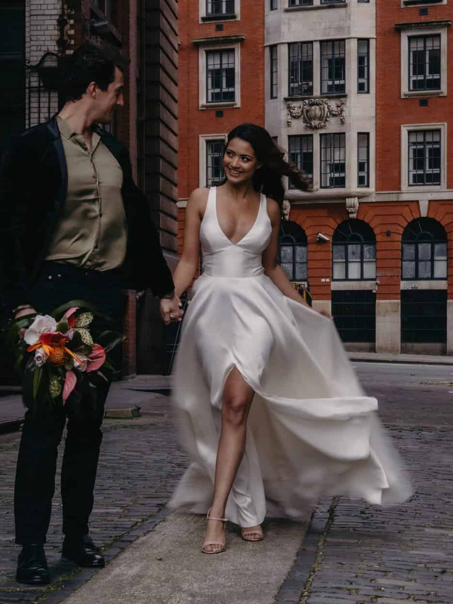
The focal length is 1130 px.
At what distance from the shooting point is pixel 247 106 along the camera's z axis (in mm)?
44890

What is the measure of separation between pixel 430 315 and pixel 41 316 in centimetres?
3819

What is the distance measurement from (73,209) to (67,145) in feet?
0.90

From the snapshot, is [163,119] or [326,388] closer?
[326,388]

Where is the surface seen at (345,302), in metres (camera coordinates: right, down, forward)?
(4.48, 0.00, 42.58)

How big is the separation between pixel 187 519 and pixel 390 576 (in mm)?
1300

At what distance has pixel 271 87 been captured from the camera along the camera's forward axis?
145 feet

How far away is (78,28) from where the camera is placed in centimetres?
1755

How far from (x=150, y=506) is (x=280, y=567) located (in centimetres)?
198

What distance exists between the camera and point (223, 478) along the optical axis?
4995 mm

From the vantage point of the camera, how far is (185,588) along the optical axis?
423 cm

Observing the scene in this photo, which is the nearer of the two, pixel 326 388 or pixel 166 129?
pixel 326 388

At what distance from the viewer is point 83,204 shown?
4.56 meters

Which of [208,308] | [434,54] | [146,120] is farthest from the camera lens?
[434,54]

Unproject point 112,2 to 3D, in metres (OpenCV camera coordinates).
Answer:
(-2.12, -5.59, 20.99)

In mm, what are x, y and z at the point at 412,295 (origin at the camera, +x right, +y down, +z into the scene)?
(6898, -253, 41893)

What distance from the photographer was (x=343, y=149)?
43.1 metres

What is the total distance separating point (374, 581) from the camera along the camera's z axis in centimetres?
453

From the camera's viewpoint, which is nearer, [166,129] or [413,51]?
[166,129]

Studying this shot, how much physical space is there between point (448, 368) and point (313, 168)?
43.1 ft

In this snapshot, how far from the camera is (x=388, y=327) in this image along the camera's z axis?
137ft

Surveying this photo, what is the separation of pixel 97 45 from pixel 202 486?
2.18m

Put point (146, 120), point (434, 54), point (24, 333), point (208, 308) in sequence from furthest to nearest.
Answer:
1. point (434, 54)
2. point (146, 120)
3. point (208, 308)
4. point (24, 333)
